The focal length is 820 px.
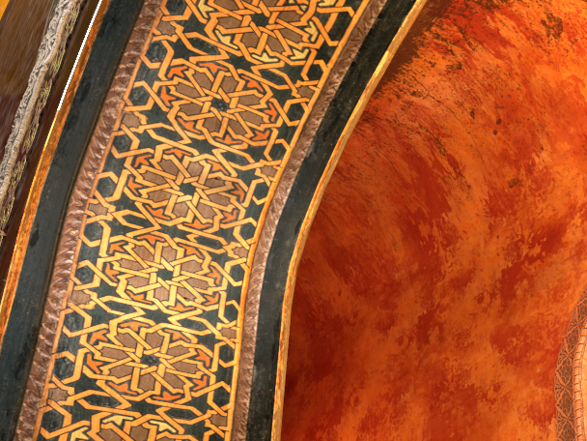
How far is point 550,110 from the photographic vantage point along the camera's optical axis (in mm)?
5452

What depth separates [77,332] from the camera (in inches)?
135

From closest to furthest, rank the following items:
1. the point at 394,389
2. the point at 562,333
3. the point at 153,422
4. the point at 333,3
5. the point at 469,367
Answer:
the point at 153,422 → the point at 333,3 → the point at 562,333 → the point at 469,367 → the point at 394,389

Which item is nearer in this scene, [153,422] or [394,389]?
[153,422]

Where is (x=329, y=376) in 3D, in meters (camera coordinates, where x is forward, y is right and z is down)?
(7.66, 0.34, 1.44)

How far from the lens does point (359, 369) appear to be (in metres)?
7.23

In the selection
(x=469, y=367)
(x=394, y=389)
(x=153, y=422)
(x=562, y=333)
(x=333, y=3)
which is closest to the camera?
(x=153, y=422)

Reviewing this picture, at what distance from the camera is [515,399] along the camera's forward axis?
17.4 feet

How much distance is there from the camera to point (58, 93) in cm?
370

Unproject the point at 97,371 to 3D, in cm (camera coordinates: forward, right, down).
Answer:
(339, -72, 59)

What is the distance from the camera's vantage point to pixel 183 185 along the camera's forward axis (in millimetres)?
3784

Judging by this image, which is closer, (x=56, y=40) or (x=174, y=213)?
(x=56, y=40)

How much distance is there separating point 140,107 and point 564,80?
291cm

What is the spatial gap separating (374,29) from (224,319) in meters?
1.41

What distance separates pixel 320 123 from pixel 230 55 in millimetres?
493

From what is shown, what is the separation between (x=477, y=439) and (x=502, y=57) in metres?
2.62

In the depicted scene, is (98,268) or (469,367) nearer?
(98,268)

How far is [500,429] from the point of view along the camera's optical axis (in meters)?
5.33

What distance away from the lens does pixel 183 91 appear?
12.1 feet

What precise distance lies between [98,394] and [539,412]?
9.49 ft

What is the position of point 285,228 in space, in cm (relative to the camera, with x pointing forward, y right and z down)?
(397, -3, 4)

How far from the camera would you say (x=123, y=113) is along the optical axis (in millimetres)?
3646

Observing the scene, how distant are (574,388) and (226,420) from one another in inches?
89.8
